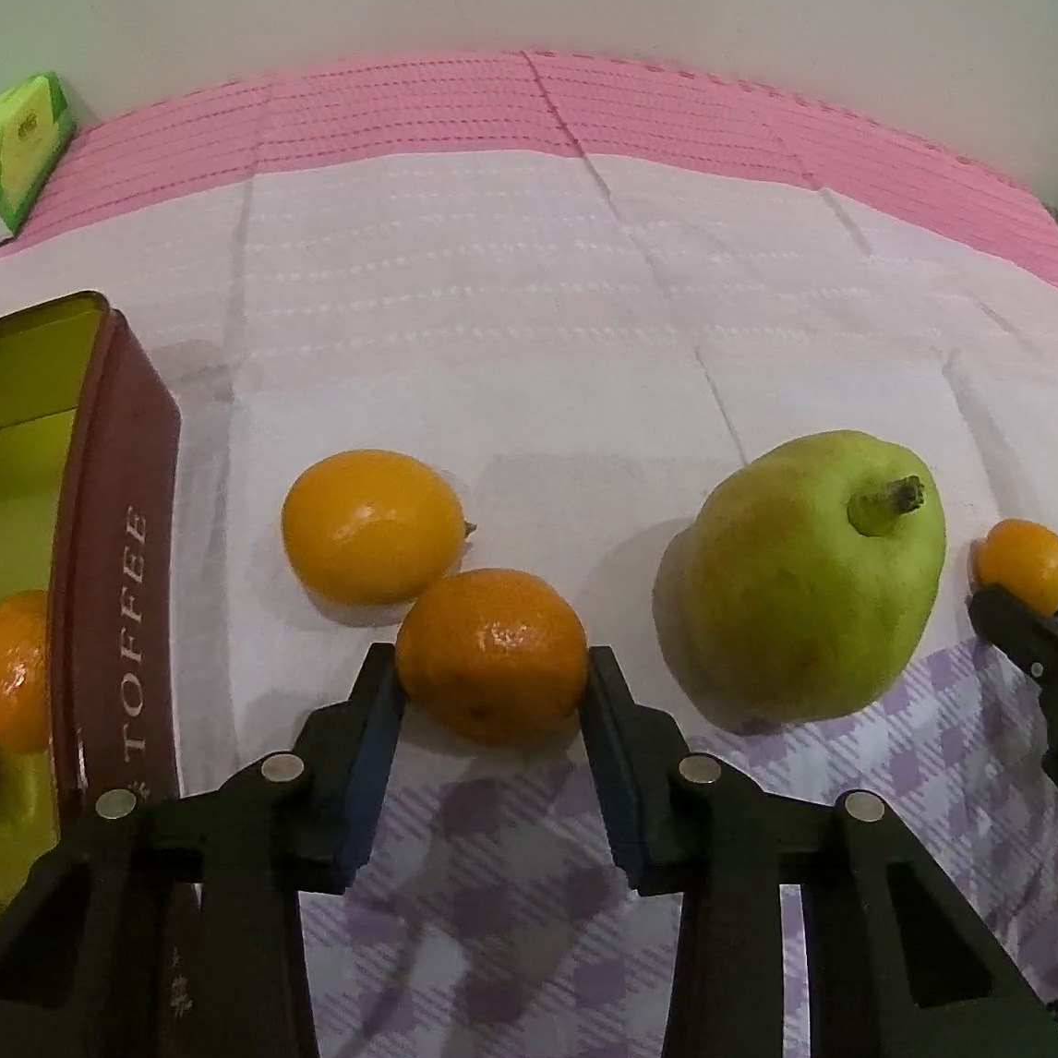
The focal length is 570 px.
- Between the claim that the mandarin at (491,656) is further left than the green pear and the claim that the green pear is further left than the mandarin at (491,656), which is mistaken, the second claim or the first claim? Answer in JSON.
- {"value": "the second claim"}
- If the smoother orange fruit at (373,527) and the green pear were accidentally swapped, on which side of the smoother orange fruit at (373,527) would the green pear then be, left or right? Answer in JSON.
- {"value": "left"}
